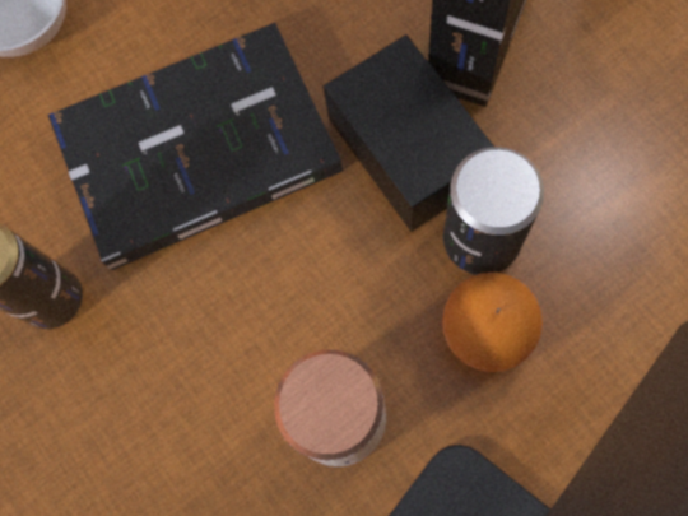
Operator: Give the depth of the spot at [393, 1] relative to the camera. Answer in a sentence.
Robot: The spot at [393, 1] sits 30.6 inches from the camera.
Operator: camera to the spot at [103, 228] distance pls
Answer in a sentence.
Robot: From the lens, the spot at [103, 228] is about 27.8 inches away.
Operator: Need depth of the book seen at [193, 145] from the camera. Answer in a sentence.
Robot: The book seen at [193, 145] lies at roughly 28.4 inches from the camera.
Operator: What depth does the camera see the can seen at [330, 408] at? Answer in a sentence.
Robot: By my estimate, the can seen at [330, 408] is 22.4 inches from the camera.
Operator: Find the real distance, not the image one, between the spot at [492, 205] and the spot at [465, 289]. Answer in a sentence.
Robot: The segment joining the spot at [492, 205] and the spot at [465, 289] has a length of 3.1 inches.
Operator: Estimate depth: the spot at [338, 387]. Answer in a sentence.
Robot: The range from the camera to the spot at [338, 387] is 22.6 inches.
